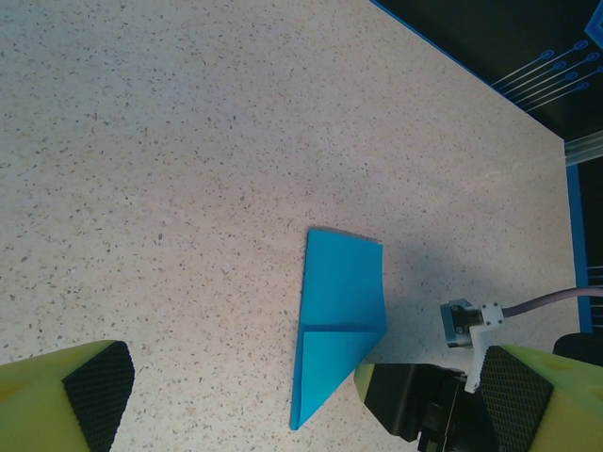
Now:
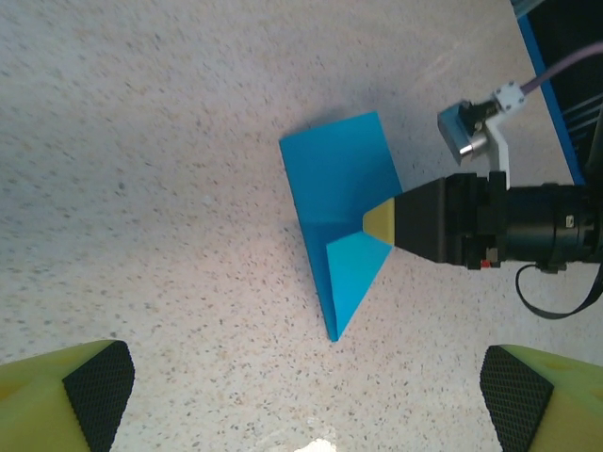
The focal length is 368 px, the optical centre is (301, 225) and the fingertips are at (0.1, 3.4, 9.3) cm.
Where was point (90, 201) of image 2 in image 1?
[131, 242]
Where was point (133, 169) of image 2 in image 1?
[175, 224]
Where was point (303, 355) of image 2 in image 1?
[262, 434]
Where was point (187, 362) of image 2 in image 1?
[158, 407]
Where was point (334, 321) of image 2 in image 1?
[299, 412]
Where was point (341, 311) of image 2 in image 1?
[309, 404]
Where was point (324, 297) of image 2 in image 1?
[296, 386]
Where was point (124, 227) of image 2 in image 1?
[150, 273]
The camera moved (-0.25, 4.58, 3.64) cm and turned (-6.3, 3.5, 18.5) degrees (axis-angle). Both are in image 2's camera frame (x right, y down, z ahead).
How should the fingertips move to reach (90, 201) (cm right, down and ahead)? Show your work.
In image 1: (131, 242)
Lens distortion: small
Without the rotation = (131, 242) rotated by (6.3, -3.5, -18.5) degrees = (113, 260)
Shift in y = 260 − 201 = 59 px
Pixels from centre = 260 − 225 = 35 px
Depth = (focal length × move down − pixels from centre × move ahead) ÷ shift = (368 × 4.58 − 35 × 3.64) ÷ 59 = (1685.44 − 127.4) ÷ 59 = 1558.04 ÷ 59 = 26.4 cm
Right of the camera ≈ -15.3 cm
Down from the camera ≈ -1.8 cm
From the fingertips = (right, down, depth) − fingertips = (-15.3, -1.8, 26.4) − (0.1, 3.4, 9.3) = (-15.4, -5.2, 17.1) cm
Between the fingers? no
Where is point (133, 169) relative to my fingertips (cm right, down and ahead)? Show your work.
In image 1: (175, 224)
Lens distortion: small
Without the rotation = (175, 224) rotated by (6.3, -3.5, -18.5) degrees = (149, 228)
Shift in y = 228 − 169 = 59 px
Pixels from centre = 228 − 225 = 3 px
Depth = (focal length × move down − pixels from centre × move ahead) ÷ shift = (368 × 4.58 − 3 × 3.64) ÷ 59 = (1685.44 − 10.92) ÷ 59 = 1674.52 ÷ 59 = 28.4 cm
Right of the camera = (x − centre x) × depth ÷ focal length = (133 − 301) × 28.4 ÷ 368 = -13.0 cm
Down from the camera = (y − centre y) × depth ÷ focal length = (169 − 225) × 28.4 ÷ 368 = -4.3 cm
From the fingertips = (right, down, depth) − fingertips = (-13.0, -4.3, 28.4) − (0.1, 3.4, 9.3) = (-13.1, -7.7, 19.1) cm
Between the fingers? no
